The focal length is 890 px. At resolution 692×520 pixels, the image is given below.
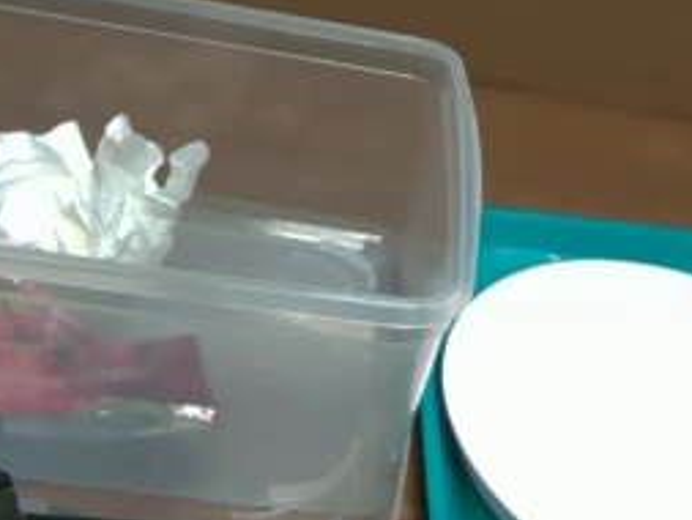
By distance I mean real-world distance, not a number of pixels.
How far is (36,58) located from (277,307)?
219mm

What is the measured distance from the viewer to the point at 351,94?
380 millimetres

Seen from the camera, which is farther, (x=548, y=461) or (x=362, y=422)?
(x=548, y=461)

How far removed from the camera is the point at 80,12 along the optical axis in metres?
0.375

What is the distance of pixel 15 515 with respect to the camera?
10.1 centimetres

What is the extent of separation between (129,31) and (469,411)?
0.684ft

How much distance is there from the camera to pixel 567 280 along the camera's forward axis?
387 mm

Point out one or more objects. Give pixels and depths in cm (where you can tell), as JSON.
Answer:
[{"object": "tub", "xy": [400, 261]}, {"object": "plate", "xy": [671, 433], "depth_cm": 33.7}]

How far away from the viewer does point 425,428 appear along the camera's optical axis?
320mm

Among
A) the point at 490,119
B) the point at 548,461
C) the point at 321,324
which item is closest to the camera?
the point at 321,324

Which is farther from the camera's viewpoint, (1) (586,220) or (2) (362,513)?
(1) (586,220)

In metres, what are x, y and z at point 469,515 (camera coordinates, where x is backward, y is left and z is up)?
(-0.302, -0.042, -0.086)

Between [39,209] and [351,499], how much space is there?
0.162 metres

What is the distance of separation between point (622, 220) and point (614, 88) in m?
0.162

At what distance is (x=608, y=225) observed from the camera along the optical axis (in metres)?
0.438

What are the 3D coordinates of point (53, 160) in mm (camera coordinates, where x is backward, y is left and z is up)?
(-351, 110, 38)

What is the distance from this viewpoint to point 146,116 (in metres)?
0.400

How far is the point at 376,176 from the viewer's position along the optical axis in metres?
0.402
